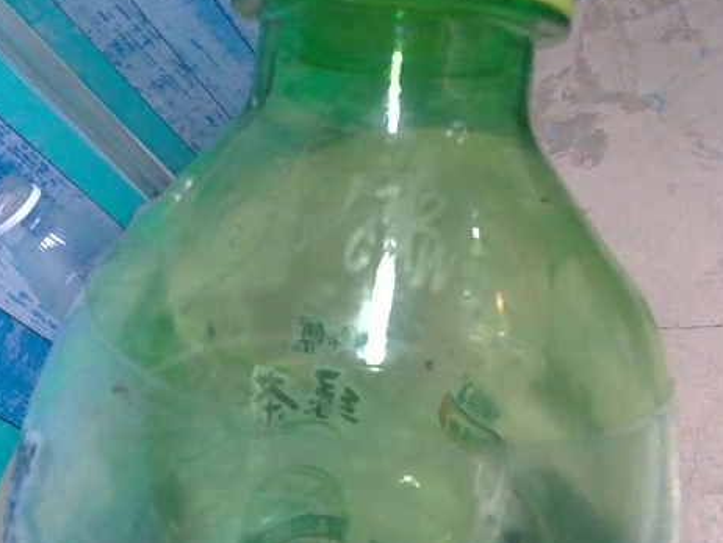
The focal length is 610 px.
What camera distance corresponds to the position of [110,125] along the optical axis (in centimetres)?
75.7

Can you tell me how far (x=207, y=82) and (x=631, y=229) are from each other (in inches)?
21.10

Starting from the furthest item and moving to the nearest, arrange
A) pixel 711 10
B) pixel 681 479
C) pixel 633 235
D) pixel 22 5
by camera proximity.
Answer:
pixel 22 5 > pixel 711 10 > pixel 633 235 > pixel 681 479

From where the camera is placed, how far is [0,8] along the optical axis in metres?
0.668

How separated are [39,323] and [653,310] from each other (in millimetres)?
585

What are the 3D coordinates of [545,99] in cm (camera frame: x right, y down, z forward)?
(14.0, -13.1, 47.3)

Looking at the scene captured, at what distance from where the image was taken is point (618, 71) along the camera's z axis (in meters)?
0.448

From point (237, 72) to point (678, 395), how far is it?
1.932 feet

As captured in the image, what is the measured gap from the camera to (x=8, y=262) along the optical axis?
62.4 cm

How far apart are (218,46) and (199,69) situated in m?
0.041

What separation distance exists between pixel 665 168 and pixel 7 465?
58.9cm

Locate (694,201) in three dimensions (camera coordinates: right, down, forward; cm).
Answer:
(18.2, -3.8, 33.9)

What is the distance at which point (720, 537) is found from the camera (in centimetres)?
23.1

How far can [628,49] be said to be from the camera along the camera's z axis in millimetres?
459

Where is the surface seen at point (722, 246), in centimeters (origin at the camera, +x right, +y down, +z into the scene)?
(18.2, -1.3, 31.2)

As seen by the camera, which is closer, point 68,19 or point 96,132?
point 68,19

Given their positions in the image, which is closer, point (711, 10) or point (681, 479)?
point (681, 479)

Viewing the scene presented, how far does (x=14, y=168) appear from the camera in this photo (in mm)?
662

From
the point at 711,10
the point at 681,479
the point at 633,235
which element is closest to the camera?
the point at 681,479

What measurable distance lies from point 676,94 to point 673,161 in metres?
0.064

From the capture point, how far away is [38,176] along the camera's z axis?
685 mm

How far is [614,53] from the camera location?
1.524 feet
